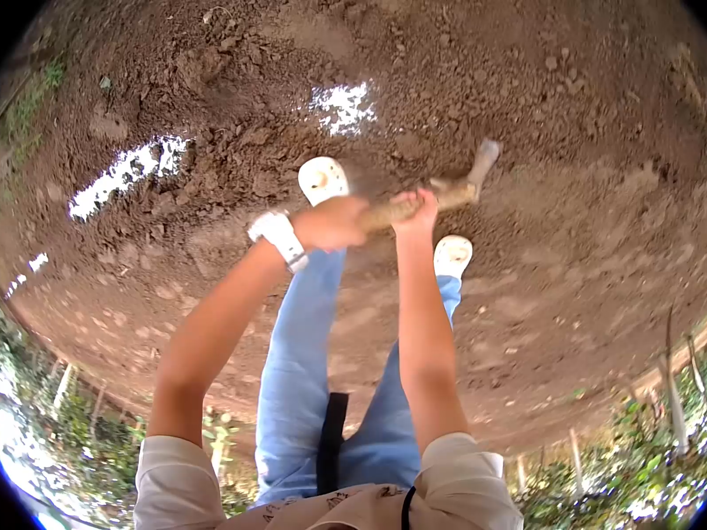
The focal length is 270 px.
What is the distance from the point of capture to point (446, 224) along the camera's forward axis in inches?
29.84

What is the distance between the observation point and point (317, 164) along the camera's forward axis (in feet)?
1.97

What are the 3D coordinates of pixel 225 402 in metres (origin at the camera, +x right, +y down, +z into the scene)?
(-1.219, 1.286, 2.124)

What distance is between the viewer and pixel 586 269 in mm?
847

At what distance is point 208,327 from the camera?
0.21m

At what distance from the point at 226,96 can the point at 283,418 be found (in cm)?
72.8

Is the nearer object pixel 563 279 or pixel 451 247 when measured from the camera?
pixel 451 247

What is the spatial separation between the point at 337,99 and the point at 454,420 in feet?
2.25

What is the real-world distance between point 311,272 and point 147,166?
0.76 m

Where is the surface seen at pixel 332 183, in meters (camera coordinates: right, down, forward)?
(-0.050, -0.190, 0.619)

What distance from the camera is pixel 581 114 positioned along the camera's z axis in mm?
462

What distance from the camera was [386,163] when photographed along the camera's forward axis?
24.71 inches

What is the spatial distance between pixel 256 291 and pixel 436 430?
0.23 meters

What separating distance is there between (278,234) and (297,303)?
23.0 cm

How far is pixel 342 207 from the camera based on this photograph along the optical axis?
266mm

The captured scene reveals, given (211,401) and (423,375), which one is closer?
(423,375)

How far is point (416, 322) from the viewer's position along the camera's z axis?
1.107 ft

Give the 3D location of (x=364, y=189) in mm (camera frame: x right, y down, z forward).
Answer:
(27, -203, 708)

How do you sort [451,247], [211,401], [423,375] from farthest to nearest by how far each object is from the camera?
[211,401]
[451,247]
[423,375]

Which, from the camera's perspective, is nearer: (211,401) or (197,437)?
(197,437)

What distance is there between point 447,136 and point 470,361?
1149mm

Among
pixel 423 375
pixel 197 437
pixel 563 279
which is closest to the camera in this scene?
pixel 197 437

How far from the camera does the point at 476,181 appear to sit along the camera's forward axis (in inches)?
23.98
